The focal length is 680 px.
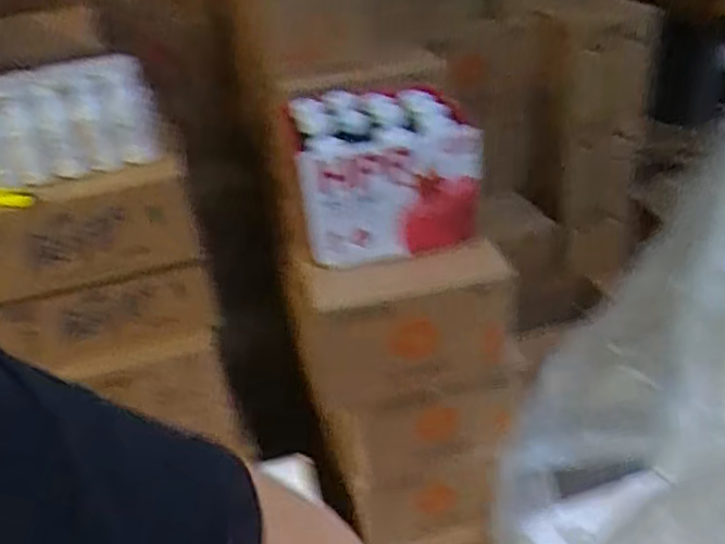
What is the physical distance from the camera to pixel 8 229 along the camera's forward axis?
3.538ft

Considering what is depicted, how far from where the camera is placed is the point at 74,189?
1.044 meters

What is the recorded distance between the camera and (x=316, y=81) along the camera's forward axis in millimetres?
1094

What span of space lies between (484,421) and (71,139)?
2.570 ft

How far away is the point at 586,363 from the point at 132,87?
0.815 metres

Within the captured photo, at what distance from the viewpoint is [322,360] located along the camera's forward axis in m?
0.971

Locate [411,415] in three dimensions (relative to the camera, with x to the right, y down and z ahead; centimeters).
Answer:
(7.2, 21.0, 100.0)

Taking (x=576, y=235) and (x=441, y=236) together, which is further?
(x=576, y=235)

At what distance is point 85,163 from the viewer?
3.574 ft

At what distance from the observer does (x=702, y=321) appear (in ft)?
2.869

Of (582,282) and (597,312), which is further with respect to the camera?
(582,282)

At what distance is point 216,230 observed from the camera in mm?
1737

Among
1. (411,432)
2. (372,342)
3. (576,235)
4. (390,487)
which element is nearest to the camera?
(372,342)

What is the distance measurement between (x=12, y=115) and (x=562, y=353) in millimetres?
917

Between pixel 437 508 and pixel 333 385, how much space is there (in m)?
0.341

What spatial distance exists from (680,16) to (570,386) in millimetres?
609

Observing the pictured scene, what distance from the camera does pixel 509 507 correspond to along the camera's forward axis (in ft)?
3.775

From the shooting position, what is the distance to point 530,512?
1.141 m

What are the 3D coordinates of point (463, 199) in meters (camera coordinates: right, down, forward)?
(0.132, -0.094, 0.889)

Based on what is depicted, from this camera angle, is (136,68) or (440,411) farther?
(136,68)

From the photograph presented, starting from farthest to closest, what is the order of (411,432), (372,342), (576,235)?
(576,235), (411,432), (372,342)

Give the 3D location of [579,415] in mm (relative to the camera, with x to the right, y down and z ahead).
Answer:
(338, 222, 1058)

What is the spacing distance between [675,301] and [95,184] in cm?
86.0
